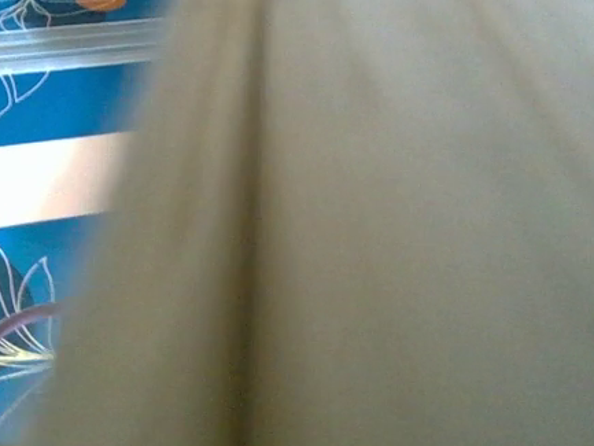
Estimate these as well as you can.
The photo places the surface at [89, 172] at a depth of 28.2 inches.
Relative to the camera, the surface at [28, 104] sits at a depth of 28.0 inches.
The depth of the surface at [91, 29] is 27.7 inches.
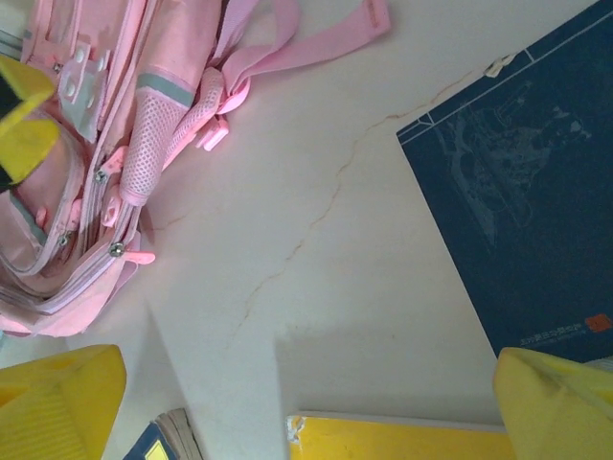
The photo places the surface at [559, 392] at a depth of 2.8 inches.
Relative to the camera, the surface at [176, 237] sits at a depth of 12.7 inches.
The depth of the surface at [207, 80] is 11.1 inches.
